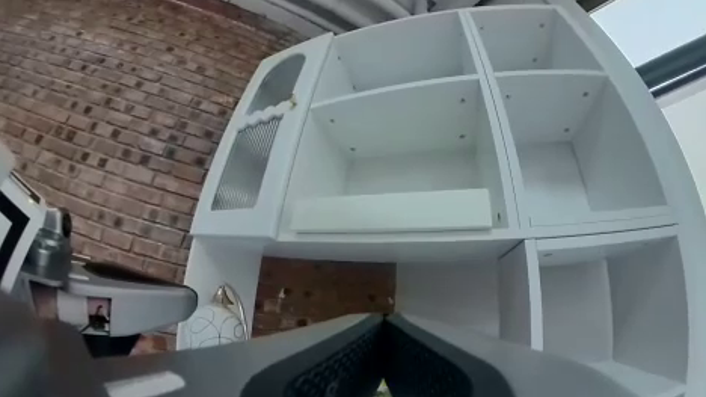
From the viewpoint of this photo, the board @ (x=391, y=213) is 34 cm away.
The true width of the board @ (x=391, y=213) is 6 cm.
